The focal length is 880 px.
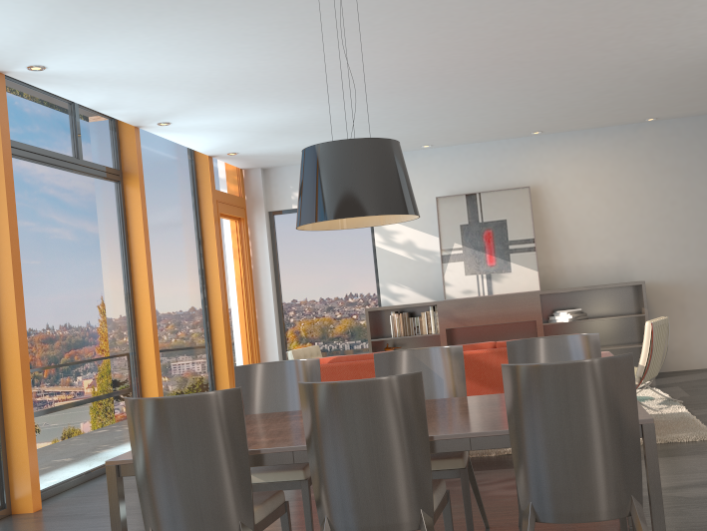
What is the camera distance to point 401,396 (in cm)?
320

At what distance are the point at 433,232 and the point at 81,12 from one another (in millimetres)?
6672

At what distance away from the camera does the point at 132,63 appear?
21.6ft

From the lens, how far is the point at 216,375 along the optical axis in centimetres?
1050

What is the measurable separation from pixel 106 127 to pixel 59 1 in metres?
3.35

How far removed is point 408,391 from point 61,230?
5.10 m

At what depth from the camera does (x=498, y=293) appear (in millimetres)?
10917

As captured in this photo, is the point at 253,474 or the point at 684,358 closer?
the point at 253,474

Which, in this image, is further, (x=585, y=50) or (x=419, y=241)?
(x=419, y=241)

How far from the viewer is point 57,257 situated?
7.42 metres

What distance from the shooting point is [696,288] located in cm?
1079

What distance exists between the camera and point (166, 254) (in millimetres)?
9567

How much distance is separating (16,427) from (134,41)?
2.82 meters

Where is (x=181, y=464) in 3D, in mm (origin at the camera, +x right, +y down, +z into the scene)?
(-637, 742, 3339)

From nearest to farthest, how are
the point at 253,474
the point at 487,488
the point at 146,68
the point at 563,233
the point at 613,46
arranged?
1. the point at 253,474
2. the point at 487,488
3. the point at 146,68
4. the point at 613,46
5. the point at 563,233

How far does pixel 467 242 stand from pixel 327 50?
4930 mm

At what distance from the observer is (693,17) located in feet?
21.6

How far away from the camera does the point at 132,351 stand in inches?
337

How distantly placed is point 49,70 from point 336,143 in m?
3.61

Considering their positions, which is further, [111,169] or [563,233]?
[563,233]

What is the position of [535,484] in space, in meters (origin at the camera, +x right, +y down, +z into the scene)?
(0.66, 0.79, 3.15)

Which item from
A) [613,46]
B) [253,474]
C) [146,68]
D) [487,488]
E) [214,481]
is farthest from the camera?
[613,46]

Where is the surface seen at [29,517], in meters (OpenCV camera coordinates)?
(-2.22, 1.73, 6.21)
